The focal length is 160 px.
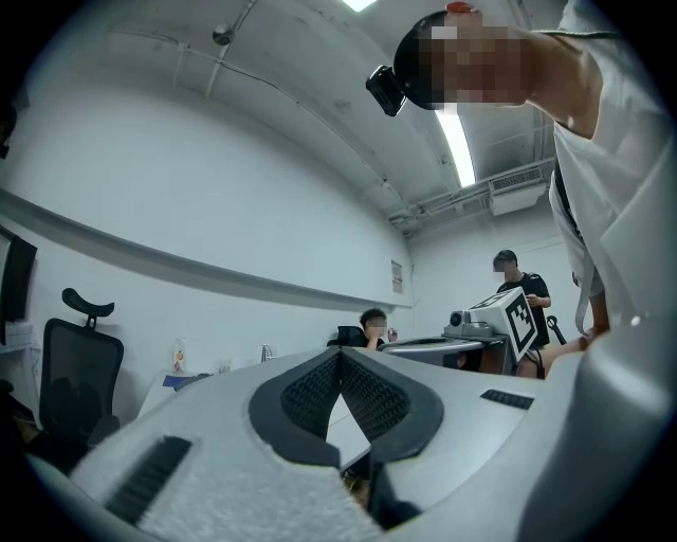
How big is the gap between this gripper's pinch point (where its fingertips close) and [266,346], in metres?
1.20

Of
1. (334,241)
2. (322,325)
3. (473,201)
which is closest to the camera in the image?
(322,325)

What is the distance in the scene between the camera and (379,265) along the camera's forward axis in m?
2.34

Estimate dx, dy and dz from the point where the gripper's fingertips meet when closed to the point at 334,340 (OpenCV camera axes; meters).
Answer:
(-0.058, 0.716, 1.459)

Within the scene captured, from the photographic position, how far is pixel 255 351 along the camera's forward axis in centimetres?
107.5

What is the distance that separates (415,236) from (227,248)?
136.20 inches

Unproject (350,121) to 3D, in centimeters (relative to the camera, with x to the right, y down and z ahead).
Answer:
(13.3, -174.5, 152.9)

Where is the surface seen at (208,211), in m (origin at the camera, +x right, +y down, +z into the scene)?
(-0.913, -0.385, 0.902)

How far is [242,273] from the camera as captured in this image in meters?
1.01

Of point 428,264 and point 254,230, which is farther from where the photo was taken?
point 428,264

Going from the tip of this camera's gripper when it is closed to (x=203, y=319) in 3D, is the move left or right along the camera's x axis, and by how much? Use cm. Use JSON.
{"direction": "left", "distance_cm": 94.6}

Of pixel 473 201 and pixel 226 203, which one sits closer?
pixel 226 203

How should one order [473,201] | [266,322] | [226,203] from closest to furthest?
[226,203]
[266,322]
[473,201]

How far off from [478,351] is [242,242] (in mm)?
1283

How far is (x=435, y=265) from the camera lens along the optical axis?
2.93 meters

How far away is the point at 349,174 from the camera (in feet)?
6.98

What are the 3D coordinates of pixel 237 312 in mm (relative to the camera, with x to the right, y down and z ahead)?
(-766, 350, 1058)

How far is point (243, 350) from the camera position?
101.8 centimetres

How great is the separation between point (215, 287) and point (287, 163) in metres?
1.39

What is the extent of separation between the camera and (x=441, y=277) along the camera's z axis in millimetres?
2782

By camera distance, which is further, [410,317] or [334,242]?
[410,317]

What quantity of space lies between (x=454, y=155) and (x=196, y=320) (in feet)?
9.15

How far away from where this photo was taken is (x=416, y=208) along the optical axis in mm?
2540

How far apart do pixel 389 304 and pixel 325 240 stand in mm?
1429

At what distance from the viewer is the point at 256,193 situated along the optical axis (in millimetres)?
1194

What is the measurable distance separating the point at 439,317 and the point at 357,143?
3.10m

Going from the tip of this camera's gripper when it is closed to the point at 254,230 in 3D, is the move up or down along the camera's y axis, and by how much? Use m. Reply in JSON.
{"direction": "up", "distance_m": 0.331}
